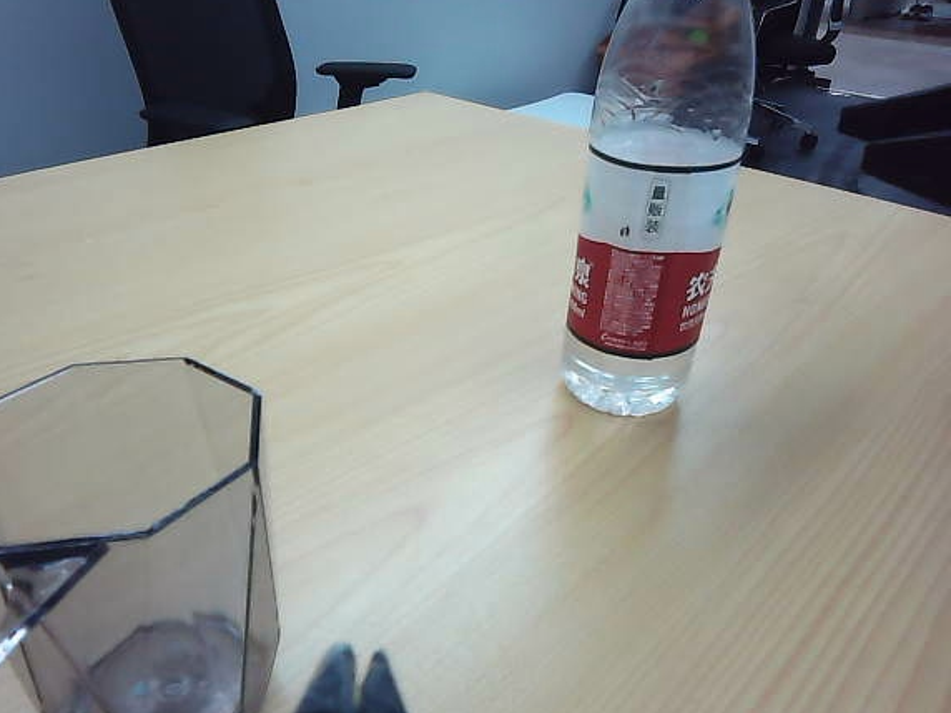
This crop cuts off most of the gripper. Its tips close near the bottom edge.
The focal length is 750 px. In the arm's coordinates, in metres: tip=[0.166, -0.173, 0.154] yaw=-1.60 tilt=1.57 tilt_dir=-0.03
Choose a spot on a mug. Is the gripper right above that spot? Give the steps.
Mug: pixel (93, 557)
Going straight down, the gripper lands: below the picture
Gap right in the picture ≈ -0.064 m
Gap up in the picture ≈ 0.056 m
Picture right, in the arm's axes = (cos(yaw), sin(yaw)) = (cos(-1.60), sin(-1.60)) = (-0.029, -1.000)
Picture up, in the arm's axes = (-sin(yaw), cos(yaw)) = (1.000, -0.029)
Move = gap right × picture right + gap up × picture up = -0.064 × (-0.029, -1.000) + 0.056 × (1.000, -0.029) = (0.058, 0.062) m
Target = tip + move = (0.166, -0.173) + (0.058, 0.062) = (0.224, -0.111) m
Distance to move = √(0.058² + 0.062²) = 0.085 m
Lined up (within 0.02 m)? 0.085 ≥ 0.02, so no
